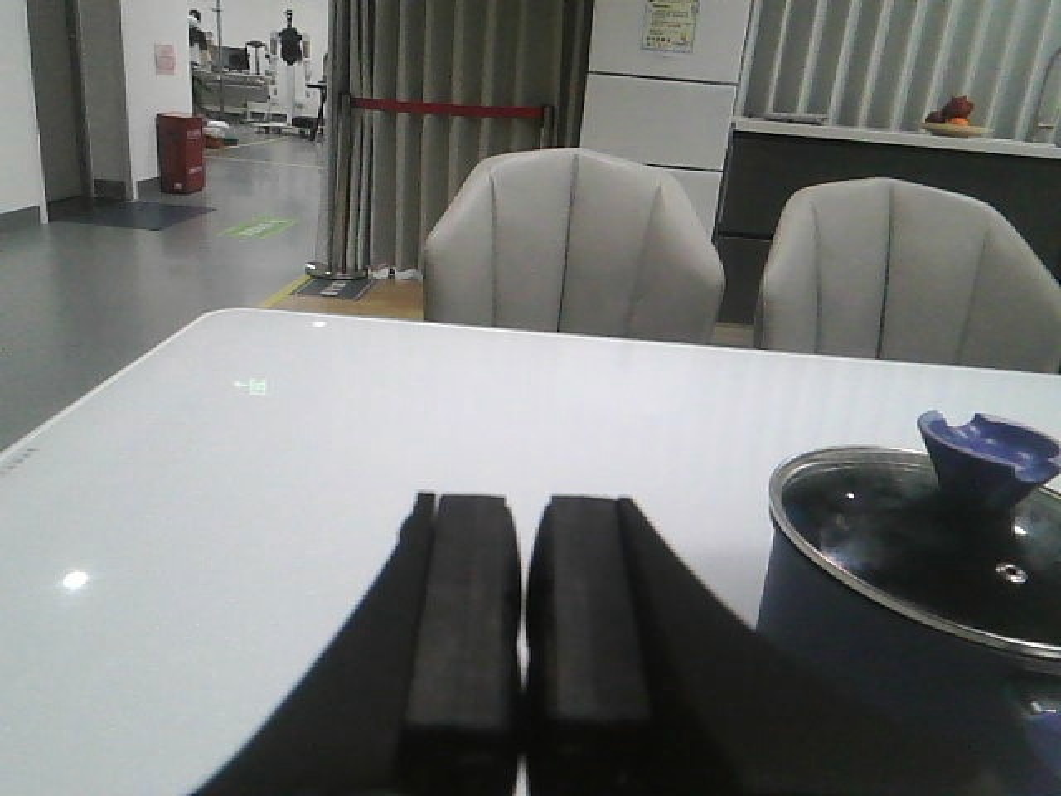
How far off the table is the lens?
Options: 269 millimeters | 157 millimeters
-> 269 millimeters
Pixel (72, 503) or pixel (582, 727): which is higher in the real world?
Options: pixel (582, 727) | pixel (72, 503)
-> pixel (582, 727)
